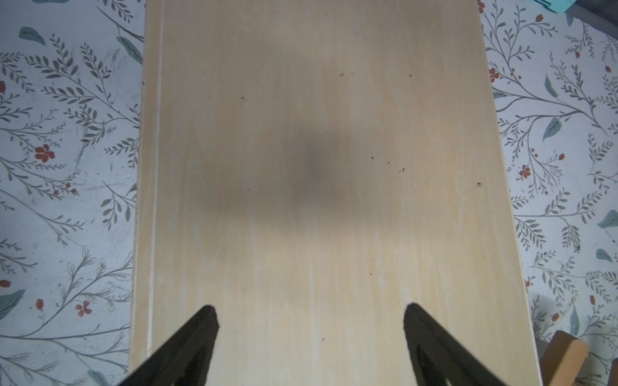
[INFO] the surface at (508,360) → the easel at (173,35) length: no easel visible
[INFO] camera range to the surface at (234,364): 5.7 inches
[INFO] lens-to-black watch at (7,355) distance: black watch not visible
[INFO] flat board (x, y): (317,167)
